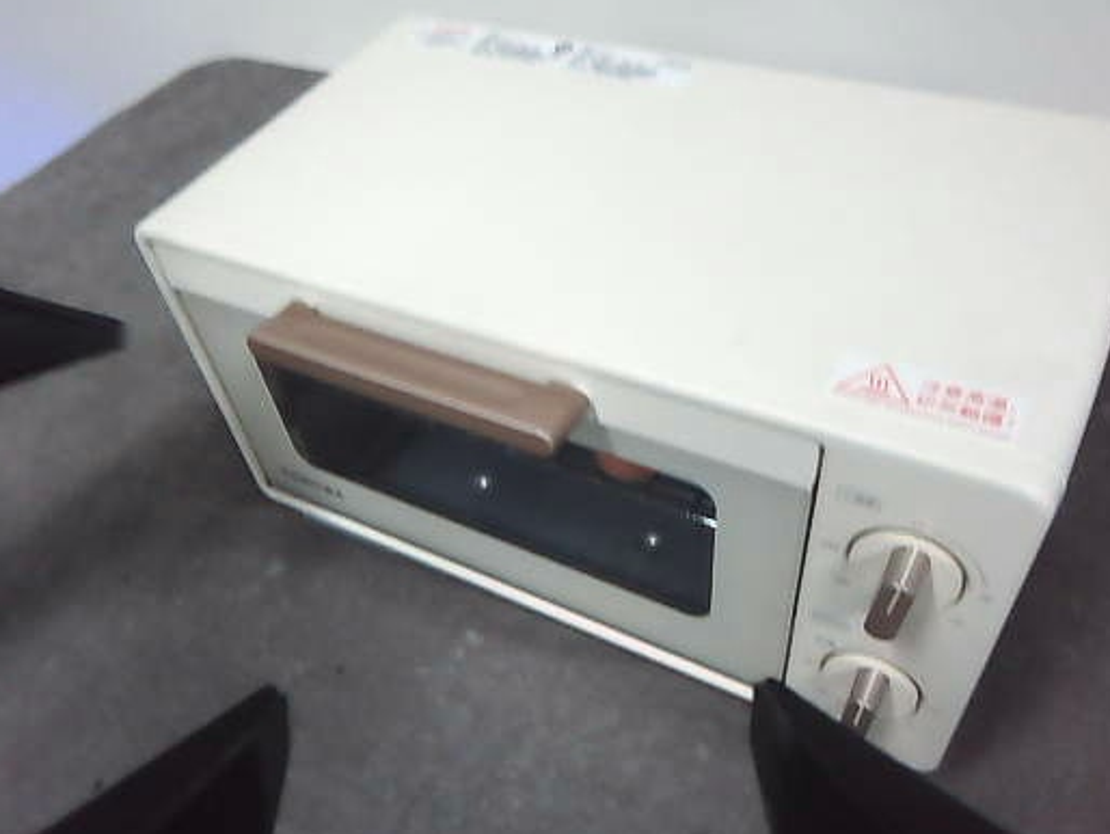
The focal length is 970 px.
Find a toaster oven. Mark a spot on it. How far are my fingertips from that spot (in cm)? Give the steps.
Where the fingertips would meet: at (526, 714), depth ~ 12.3 cm
Toaster oven: at (705, 355), depth ~ 32.2 cm
Ahead = object depth - fingertip depth = 32.2 - 12.3 = 19.9 cm
Right of the fingertips ~ 6.1 cm
Down from the fingertips ~ -7.1 cm
Distance = sqrt(ahead**2 + right**2 + down**2) = sqrt(19.9**2 + 6.1**2 + (-7.1)**2) = 22.0 cm
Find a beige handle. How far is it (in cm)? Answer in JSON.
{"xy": [523, 413], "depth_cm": 33.2}
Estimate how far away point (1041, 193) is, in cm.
35.9
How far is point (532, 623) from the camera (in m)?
0.499
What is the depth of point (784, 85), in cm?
42.8
